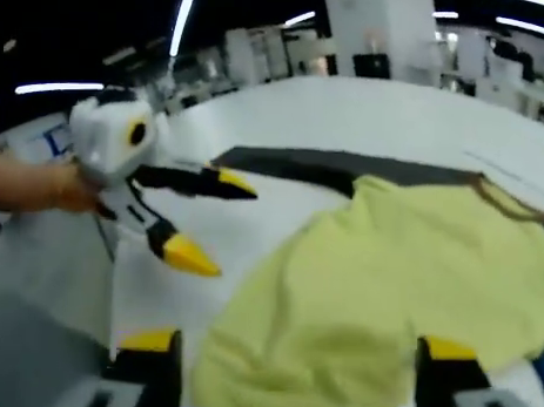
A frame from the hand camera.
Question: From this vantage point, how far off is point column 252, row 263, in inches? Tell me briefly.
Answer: Looking through the camera, point column 252, row 263 is about 9.4 inches away.

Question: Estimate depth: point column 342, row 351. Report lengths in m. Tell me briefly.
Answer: Along the camera's viewing axis, point column 342, row 351 is 0.119 metres out.

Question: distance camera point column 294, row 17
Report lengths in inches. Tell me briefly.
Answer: In this image, the depth of point column 294, row 17 is roughly 178.9 inches.

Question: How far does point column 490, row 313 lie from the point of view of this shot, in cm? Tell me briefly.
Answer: The z-distance from the camera to point column 490, row 313 is 11.8 centimetres.

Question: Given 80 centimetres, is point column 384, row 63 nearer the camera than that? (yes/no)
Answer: no

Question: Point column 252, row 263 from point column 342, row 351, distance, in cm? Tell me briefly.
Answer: The 3D distance between point column 252, row 263 and point column 342, row 351 comes to 13.6 centimetres.

